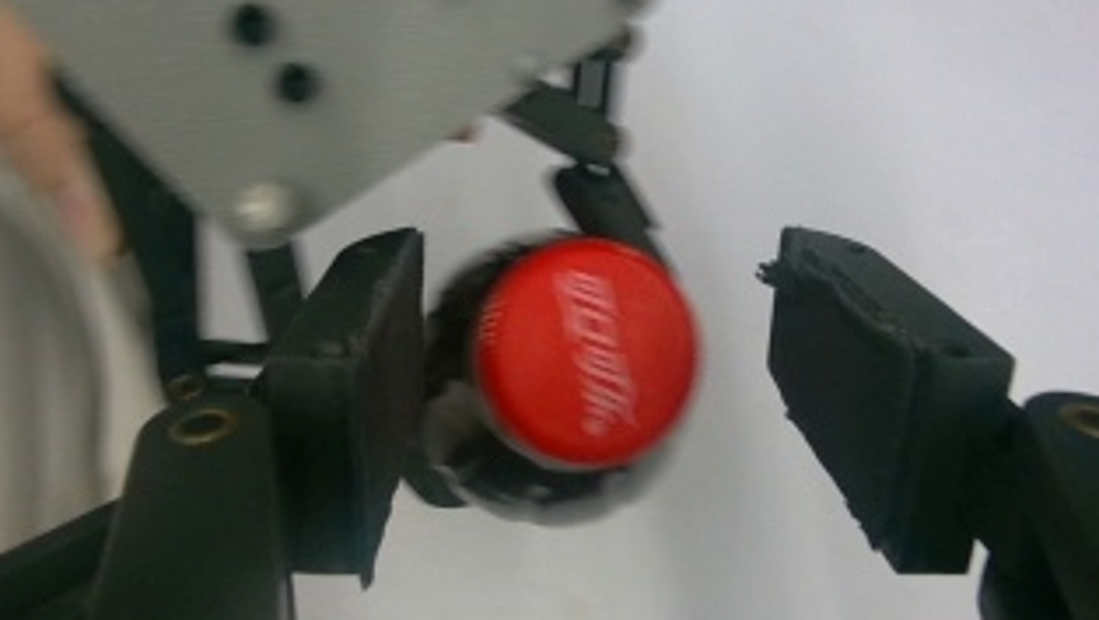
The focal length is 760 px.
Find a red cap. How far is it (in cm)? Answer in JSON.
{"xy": [586, 345], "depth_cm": 9.1}
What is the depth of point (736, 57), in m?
0.332
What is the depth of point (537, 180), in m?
0.318
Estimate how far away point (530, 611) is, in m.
0.283
